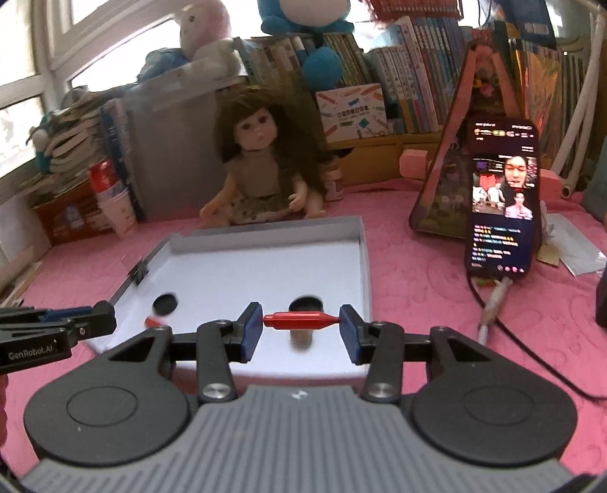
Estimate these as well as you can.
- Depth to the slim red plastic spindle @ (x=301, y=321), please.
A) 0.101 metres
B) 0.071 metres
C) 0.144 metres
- C
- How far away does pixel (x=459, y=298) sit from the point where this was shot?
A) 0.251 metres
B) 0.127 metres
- A
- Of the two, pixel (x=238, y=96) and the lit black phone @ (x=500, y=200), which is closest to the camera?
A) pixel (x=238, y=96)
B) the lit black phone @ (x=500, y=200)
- B
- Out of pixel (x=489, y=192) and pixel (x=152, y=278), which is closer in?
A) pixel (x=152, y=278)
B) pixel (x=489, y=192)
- B
